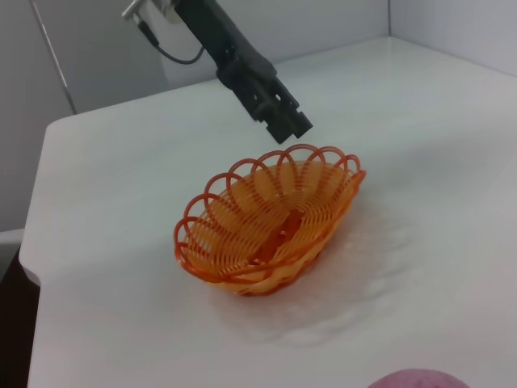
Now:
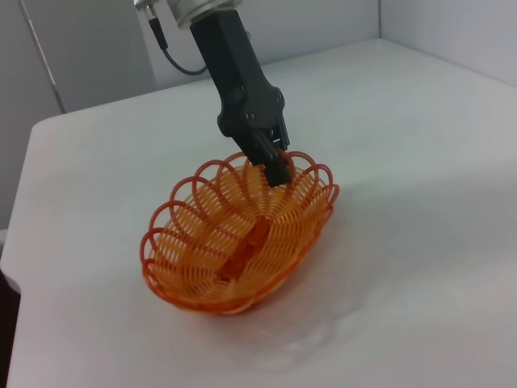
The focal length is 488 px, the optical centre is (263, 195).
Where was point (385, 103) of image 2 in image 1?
[399, 96]
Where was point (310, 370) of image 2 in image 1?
[343, 344]
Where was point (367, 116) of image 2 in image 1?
[382, 109]
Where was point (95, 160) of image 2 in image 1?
[112, 155]
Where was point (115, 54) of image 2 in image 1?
[127, 55]
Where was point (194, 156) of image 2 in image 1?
[210, 149]
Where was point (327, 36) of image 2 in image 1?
[337, 36]
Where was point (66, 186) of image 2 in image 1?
[85, 180]
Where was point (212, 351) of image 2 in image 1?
[243, 328]
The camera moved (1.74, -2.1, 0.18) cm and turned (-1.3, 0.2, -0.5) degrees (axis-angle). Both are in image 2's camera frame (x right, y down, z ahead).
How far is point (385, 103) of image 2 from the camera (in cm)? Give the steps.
In image 1: (399, 96)
Lens distortion: small
Corrected for the turn = (399, 96) rotated by (1.3, -0.2, 0.5) degrees = (399, 86)
Parallax in y = 86 - 103 = -17 px
Pixels from centre = 86 - 195 = -109 px
Depth = (focal length × move down - pixels from centre × move ahead) / parallax = (488 × (-2.1) - (-109) × 0.18) / (-17) = (-1024.8 - (-19.62)) / (-17) = -1005.18 / (-17) = 59.1 cm
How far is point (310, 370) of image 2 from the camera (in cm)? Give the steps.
In image 1: (343, 344)
Lens distortion: small
Corrected for the turn = (343, 344) rotated by (1.3, -0.2, 0.5) degrees = (339, 333)
Parallax in y = 333 - 370 = -37 px
Pixels from centre = 333 - 195 = 138 px
Depth = (focal length × move down - pixels from centre × move ahead) / parallax = (488 × (-2.1) - 138 × 0.18) / (-37) = (-1024.8 - 24.84) / (-37) = -1049.64 / (-37) = 28.4 cm
